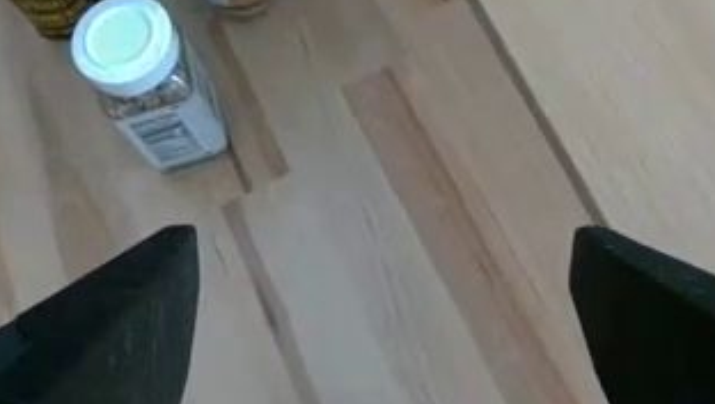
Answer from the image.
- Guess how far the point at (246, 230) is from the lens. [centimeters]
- It's about 39.2 centimeters away.
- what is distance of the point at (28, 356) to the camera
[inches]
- 2.6 inches from the camera.
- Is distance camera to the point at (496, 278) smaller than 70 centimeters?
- Yes.
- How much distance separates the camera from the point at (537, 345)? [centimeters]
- Roughly 36.5 centimeters from the viewpoint.
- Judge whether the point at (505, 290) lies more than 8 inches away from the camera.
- Yes.
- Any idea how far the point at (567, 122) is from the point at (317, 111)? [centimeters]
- They're about 19.1 centimeters apart.
